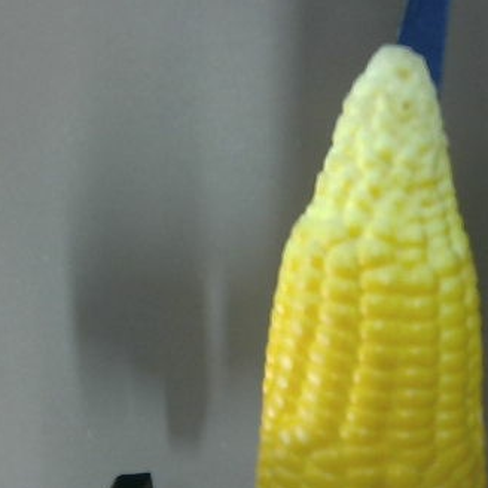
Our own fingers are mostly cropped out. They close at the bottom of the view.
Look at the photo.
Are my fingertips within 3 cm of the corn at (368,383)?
no
